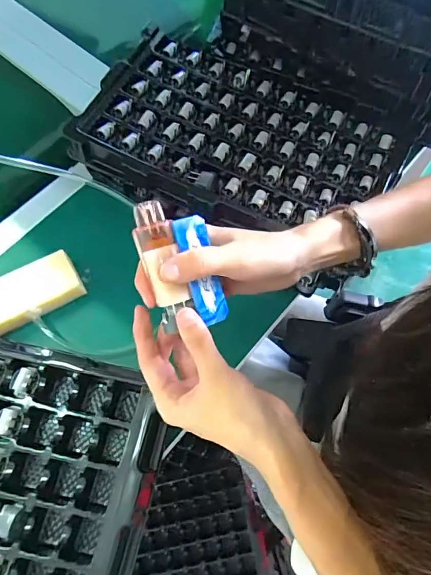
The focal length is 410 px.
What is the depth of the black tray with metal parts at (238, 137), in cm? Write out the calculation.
Edges: (147, 31), (374, 194)
Actual span ≈ 33.3 cm
Apparent span = √((374 - 147)² + (194 - 31)²) = 279 px
Depth = focal length · actual span / apparent span = 410 · 33.3 / 279 = 48.9 cm
